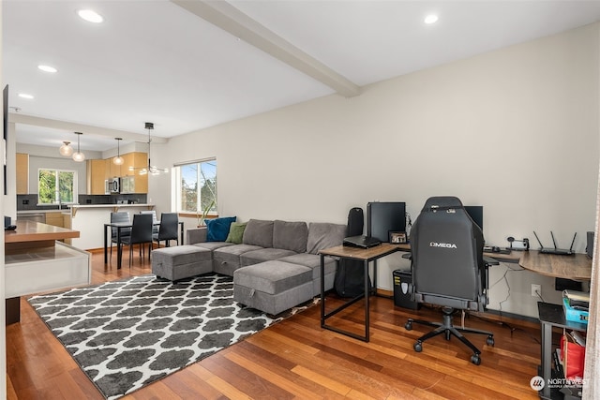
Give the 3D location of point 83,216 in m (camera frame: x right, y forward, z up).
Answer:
(-4.59, 6.50, -0.36)

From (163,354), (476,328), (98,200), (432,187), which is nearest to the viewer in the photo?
(163,354)

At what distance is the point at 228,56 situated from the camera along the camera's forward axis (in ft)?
10.4

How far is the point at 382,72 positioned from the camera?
359 centimetres

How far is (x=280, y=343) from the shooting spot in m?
2.59

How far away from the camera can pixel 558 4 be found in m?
2.37

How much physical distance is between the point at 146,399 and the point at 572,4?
163 inches

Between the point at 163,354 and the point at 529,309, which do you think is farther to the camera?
the point at 529,309

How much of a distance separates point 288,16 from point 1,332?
2.60 m

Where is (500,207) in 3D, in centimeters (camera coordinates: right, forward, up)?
(201, 306, -8)

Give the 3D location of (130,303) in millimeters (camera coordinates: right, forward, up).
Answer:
(-1942, 3508, -1194)

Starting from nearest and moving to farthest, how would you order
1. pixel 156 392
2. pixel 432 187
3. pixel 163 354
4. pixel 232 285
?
pixel 156 392
pixel 163 354
pixel 432 187
pixel 232 285

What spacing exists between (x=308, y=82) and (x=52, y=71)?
298 cm

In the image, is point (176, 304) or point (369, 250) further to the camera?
point (176, 304)

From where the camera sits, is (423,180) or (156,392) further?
(423,180)

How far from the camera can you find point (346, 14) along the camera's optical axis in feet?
8.13

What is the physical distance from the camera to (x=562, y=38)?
2768 millimetres

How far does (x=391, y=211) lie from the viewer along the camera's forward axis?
138 inches

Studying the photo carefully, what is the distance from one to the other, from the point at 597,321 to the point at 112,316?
12.6 ft

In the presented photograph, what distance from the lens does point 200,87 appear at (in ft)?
13.3

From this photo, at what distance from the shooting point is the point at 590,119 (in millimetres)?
2646

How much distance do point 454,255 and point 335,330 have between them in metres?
1.25

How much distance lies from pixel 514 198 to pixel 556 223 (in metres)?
0.39
